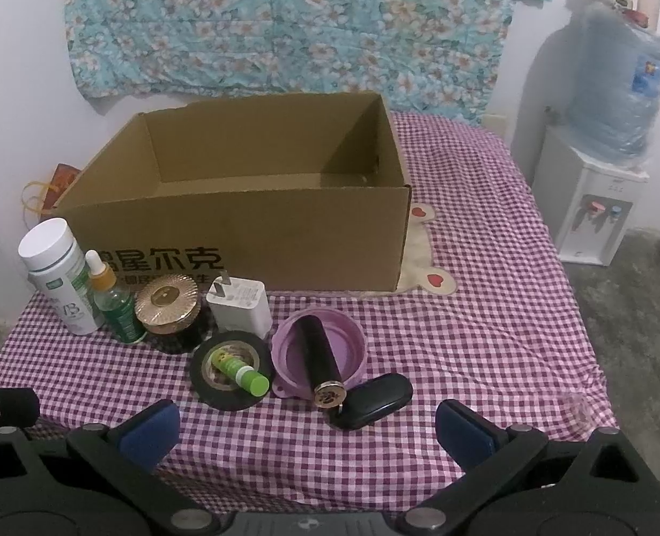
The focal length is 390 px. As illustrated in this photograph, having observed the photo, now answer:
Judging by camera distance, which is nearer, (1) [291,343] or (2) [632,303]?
(1) [291,343]

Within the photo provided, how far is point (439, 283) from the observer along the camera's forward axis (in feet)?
1.179

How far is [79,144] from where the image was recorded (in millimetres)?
951

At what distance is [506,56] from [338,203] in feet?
3.124

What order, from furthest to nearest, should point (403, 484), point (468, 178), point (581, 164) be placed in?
1. point (581, 164)
2. point (468, 178)
3. point (403, 484)

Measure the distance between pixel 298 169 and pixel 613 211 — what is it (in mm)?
950

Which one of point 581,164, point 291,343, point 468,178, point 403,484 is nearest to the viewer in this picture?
point 403,484

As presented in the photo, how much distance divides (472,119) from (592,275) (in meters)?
0.603

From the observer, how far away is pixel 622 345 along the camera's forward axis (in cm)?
86.0

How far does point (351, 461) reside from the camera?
0.240 m

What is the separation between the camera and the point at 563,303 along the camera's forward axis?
1.092 feet

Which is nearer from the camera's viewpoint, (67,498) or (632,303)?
(67,498)

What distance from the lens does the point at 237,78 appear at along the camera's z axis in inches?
38.61

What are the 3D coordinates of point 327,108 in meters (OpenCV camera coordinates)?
(-0.001, -0.183, 0.432)

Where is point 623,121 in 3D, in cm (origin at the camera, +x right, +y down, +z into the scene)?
(73.5, -38.7, 75.5)

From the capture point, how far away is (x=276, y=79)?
3.236ft

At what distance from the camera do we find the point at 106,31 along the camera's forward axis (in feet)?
2.798

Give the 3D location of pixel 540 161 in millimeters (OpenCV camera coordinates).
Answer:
(638, -338, 1068)

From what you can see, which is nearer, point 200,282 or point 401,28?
point 200,282

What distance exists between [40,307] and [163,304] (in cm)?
13.7

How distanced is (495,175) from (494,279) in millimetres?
224

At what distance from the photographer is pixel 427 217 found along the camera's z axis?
43.6cm

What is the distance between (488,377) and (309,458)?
0.148m
